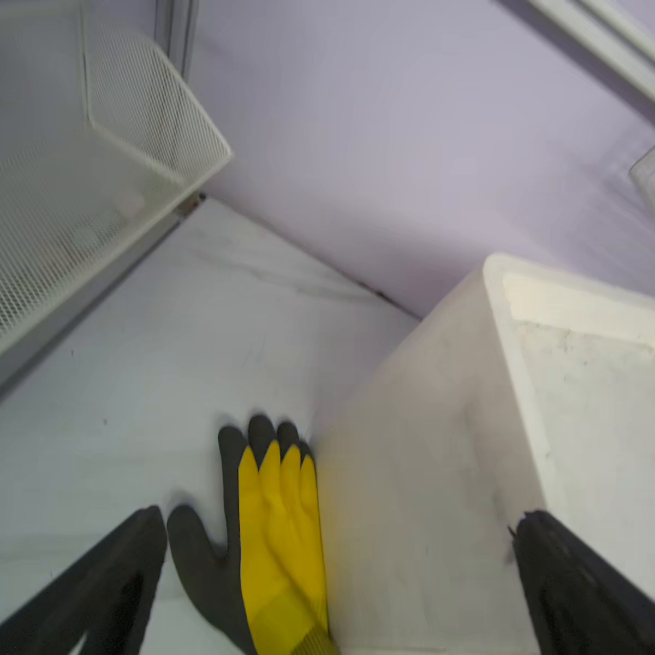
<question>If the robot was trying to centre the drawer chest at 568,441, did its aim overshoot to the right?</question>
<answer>no</answer>
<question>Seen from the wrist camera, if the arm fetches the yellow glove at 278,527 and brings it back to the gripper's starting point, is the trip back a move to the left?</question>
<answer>no</answer>
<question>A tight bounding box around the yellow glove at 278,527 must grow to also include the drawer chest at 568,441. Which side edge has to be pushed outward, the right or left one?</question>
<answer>right</answer>
